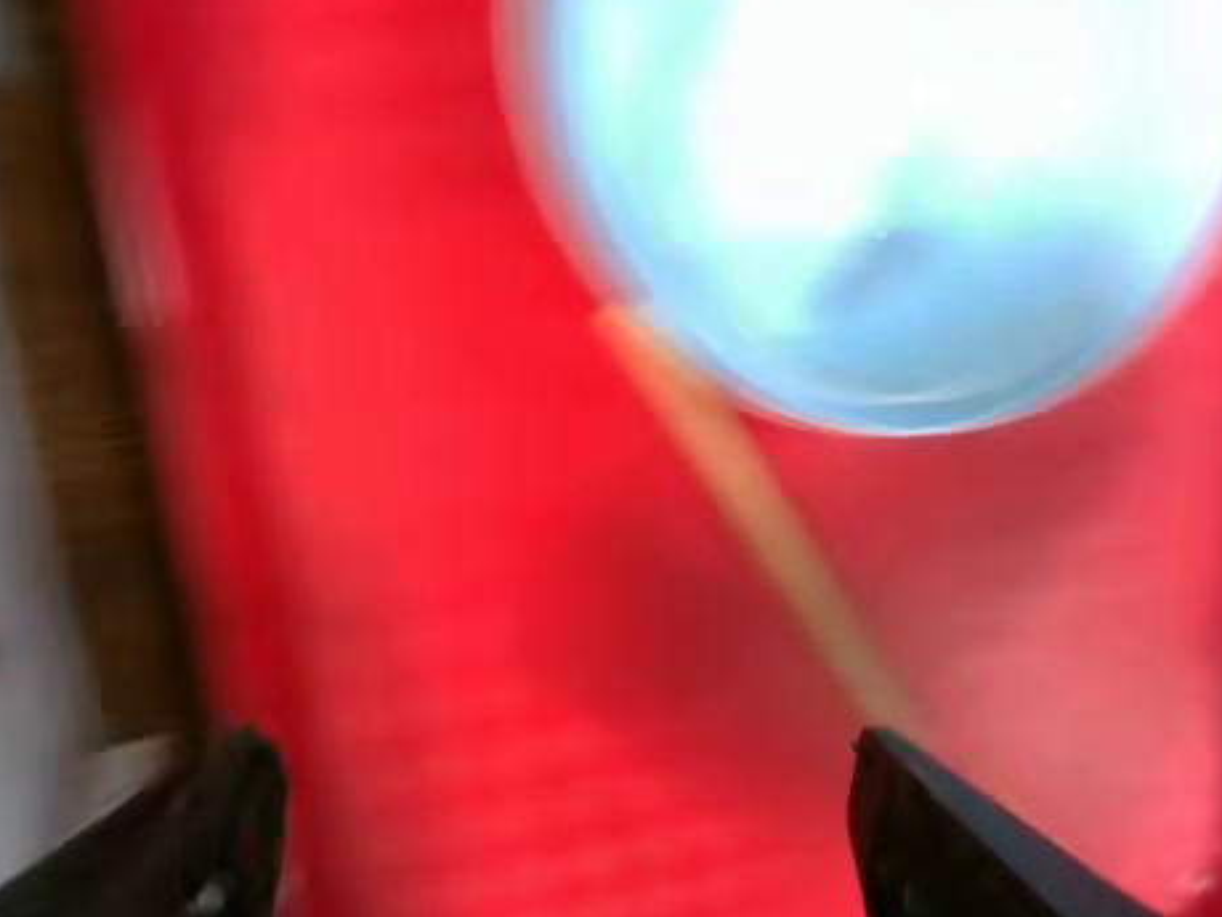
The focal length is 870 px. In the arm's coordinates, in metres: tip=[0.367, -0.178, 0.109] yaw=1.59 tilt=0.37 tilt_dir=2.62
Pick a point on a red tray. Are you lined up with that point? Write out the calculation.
Red tray: pixel (500, 639)
Going straight down, the gripper lands at: (472, 540)
Gap right in the image ≈ 0.007 m
Gap up in the image ≈ -0.025 m
Image right, in the arm's axes = (cos(yaw), sin(yaw)) = (cos(1.59), sin(1.59)) = (-0.019, 1.000)
Image up, in the arm's axes = (-sin(yaw), cos(yaw)) = (-1.000, -0.019)
Move = gap right · image right + gap up · image up = 0.007 · (-0.019, 1.000) + (-0.025) · (-1.000, -0.019) = (0.025, 0.007) m
New position = tip + move = (0.367, -0.178) + (0.025, 0.007) = (0.392, -0.171) m
Distance to move = √(0.025² + 0.007²) = 0.026 m
Lined up (within 0.02 m)? 0.026 ≥ 0.02, so no
